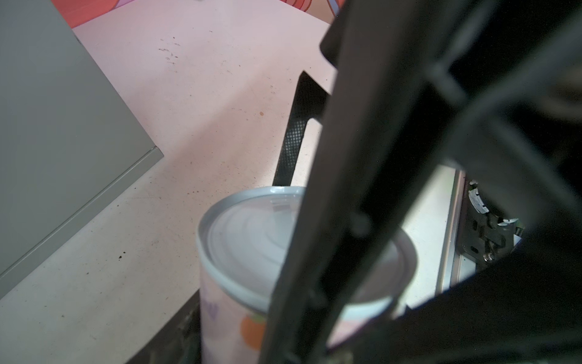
Operator: Has pixel 429,267 got more than 8 inches of space between it and the camera?
Robot: Yes.
Operator: Find the distance between pixel 108,306 and pixel 155,23. I need it in inches. Digits only.
Robot: 18.2
Operator: How far off is pixel 447,209 from whoever took this picture in inches? Digits only.
Robot: 12.0
Operator: Say the depth of pixel 456,234. I need it in inches. Digits only.
Robot: 11.4
Operator: Depth-wise, how much farther is pixel 193,27 than pixel 108,306 in inches? Digits only.
Robot: 8.0
Operator: which one closer to camera, pixel 155,23 or pixel 242,98?
Robot: pixel 242,98
